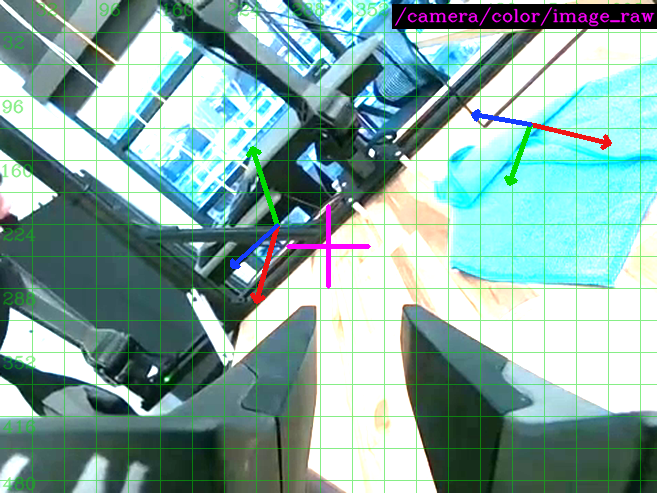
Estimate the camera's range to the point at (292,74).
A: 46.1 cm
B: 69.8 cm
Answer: B
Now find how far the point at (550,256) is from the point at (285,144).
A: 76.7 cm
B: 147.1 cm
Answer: A
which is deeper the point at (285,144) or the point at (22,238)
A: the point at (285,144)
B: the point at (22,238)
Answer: B
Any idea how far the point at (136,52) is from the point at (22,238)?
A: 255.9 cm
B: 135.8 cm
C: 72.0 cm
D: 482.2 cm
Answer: B
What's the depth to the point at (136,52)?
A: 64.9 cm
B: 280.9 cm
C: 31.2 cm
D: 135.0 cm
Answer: B
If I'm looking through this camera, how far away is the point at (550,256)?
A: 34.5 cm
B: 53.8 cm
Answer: A
